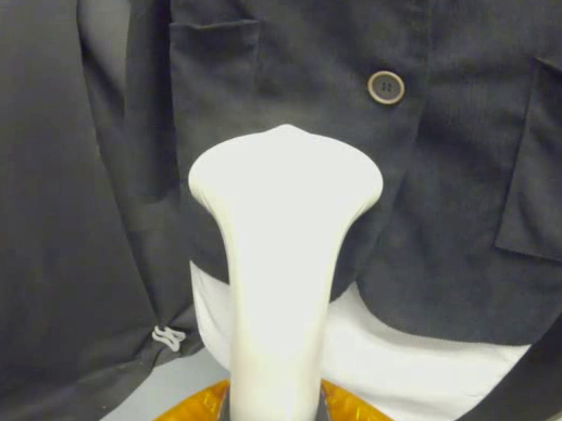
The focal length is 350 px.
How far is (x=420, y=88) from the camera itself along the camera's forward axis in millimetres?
179

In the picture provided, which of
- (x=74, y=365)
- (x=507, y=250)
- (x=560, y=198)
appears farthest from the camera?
(x=74, y=365)

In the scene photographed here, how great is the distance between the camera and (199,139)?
0.256 metres

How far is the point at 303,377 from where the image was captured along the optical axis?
0.109m

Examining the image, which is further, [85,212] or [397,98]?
[85,212]

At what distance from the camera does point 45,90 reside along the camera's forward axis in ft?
1.999

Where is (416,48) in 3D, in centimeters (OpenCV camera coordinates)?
(7.7, -11.0, 17.0)

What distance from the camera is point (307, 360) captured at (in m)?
0.114

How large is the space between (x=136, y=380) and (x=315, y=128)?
135.7 cm

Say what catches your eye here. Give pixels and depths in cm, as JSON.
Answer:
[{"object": "white steamer", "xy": [279, 283], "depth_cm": 12.7}, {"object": "dark jacket", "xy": [442, 88], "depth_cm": 17.7}]

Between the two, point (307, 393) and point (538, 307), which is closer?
point (307, 393)

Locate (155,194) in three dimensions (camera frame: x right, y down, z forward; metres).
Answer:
(-0.128, -0.020, 0.344)

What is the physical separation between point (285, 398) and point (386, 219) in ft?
0.492

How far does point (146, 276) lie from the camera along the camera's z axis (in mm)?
1143

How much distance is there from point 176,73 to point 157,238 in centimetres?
94.2

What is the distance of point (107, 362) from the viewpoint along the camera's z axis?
1.073 metres

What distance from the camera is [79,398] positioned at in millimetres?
946

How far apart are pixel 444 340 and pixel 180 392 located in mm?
1190
